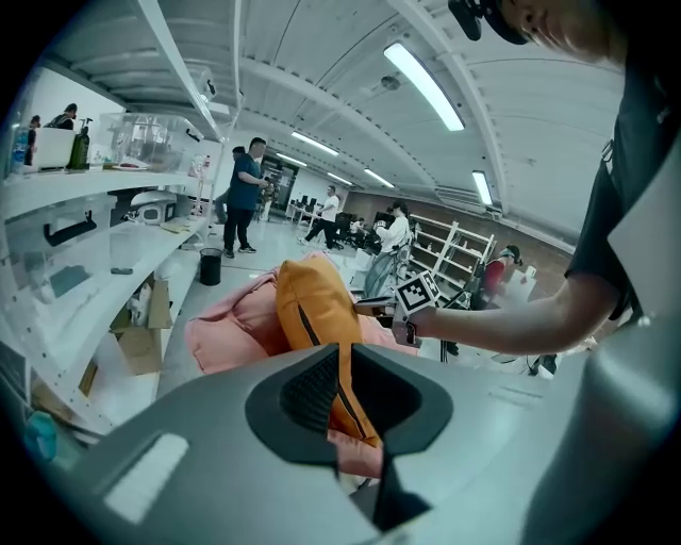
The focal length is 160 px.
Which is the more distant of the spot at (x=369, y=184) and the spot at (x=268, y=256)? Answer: the spot at (x=369, y=184)
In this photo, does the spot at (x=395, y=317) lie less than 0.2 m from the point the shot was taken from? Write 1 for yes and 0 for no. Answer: 0
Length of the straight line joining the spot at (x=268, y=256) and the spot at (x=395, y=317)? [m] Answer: approximately 2.76 m
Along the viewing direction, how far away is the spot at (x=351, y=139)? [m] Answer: approximately 3.19 m
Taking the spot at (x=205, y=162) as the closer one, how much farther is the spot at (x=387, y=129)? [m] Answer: approximately 1.18 m
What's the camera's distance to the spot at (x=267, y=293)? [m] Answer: approximately 0.35 m
